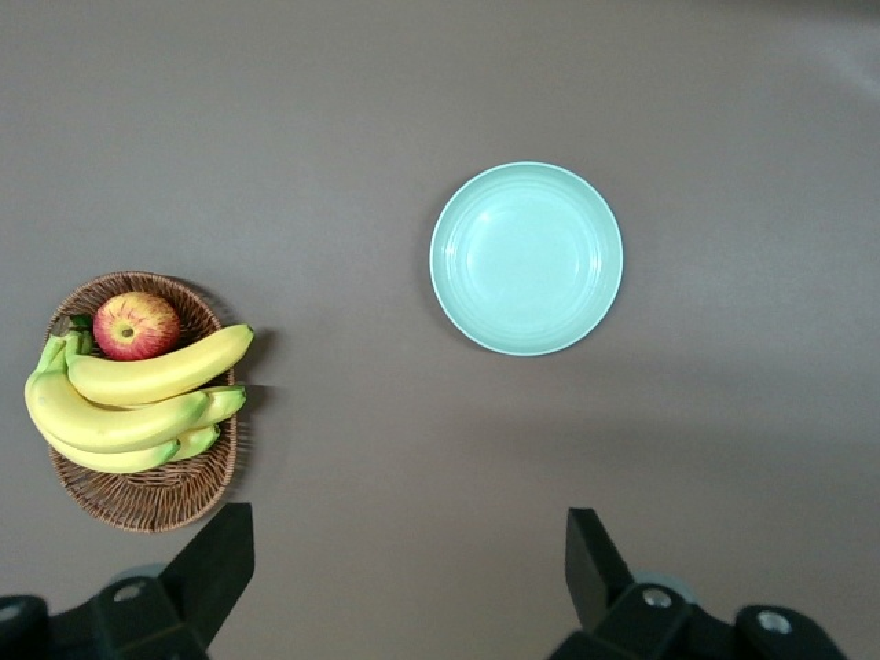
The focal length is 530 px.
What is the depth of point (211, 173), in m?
0.569
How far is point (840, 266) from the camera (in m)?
0.568
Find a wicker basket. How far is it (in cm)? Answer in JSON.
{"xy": [162, 498], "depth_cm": 58.3}
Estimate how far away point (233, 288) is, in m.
0.578
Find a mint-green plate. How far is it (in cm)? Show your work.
Location: (527, 246)
Opposite edges: (526, 162), (526, 355)
Size in the image = 355 - 162 = 193 px
Physical size ≈ 19.8 cm
Distance from the camera = focal length * physical size / size in the image = 530 * 19.8 / 193 = 54.4 cm
